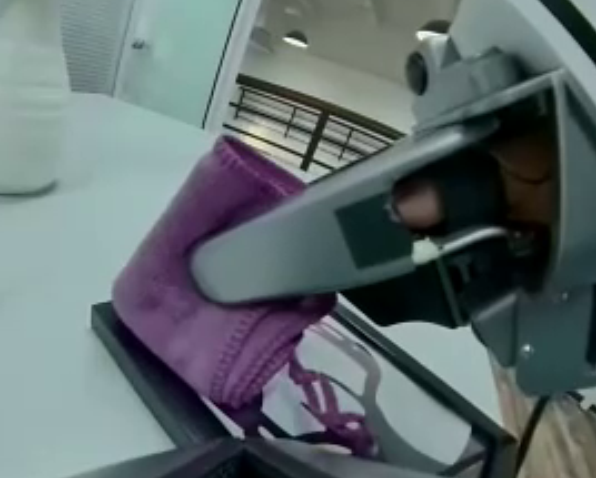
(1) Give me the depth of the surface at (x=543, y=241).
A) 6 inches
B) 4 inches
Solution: B
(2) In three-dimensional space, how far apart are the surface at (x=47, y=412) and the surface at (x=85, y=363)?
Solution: 1 inch.
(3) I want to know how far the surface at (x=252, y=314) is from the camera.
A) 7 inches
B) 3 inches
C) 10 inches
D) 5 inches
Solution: D
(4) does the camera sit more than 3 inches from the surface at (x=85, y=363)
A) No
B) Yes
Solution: B
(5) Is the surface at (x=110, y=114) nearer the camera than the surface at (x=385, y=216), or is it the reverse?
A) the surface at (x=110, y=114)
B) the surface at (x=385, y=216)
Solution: B
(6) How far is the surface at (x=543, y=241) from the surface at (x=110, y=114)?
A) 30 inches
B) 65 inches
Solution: A
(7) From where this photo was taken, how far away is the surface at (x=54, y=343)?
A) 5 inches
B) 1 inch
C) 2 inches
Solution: A
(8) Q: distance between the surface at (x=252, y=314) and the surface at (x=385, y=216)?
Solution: 2 inches.
